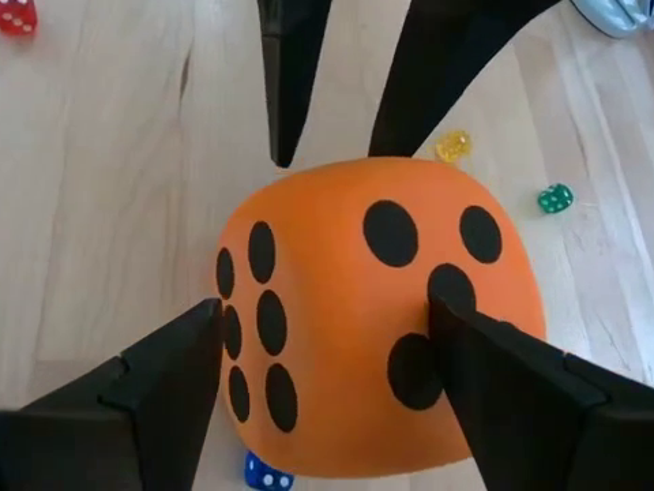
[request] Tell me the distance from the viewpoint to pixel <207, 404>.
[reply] Its depth is about 0.089 m.
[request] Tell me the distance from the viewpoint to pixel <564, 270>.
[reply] Its depth is about 0.270 m.
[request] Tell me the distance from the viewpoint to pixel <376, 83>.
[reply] Its depth is about 0.241 m.
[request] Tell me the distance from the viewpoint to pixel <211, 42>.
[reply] Its depth is about 0.196 m.
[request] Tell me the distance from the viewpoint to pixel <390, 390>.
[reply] Its depth is about 0.097 m.
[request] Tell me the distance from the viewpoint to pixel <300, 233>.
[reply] Its depth is about 0.103 m.
